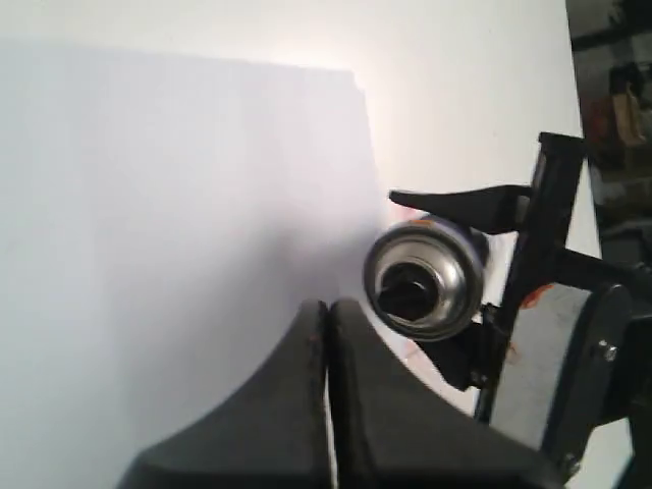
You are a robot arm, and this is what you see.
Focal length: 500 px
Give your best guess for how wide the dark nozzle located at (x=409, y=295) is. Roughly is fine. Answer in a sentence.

My estimate is 3 centimetres.

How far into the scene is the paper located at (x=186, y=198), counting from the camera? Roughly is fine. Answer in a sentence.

The camera is 26 centimetres from the paper located at (x=186, y=198).

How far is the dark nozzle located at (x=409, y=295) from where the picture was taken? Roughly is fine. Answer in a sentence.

Its depth is about 24 centimetres.

